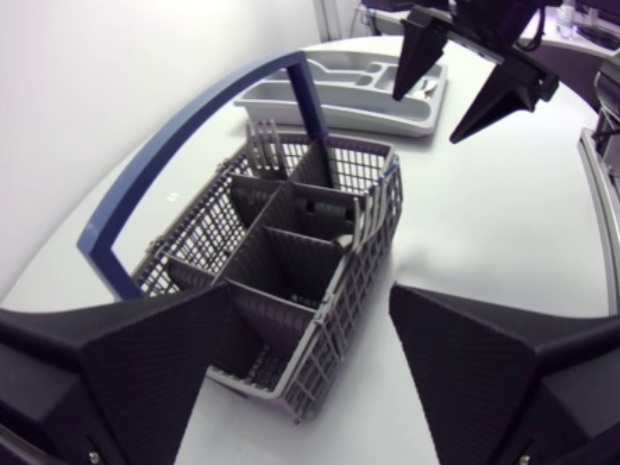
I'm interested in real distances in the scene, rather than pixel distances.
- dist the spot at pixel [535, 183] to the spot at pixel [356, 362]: 33.1 cm
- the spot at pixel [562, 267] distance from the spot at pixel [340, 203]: 26.0 cm
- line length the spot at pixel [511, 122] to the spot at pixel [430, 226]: 29.8 cm
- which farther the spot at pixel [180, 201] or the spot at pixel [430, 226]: The spot at pixel [180, 201]
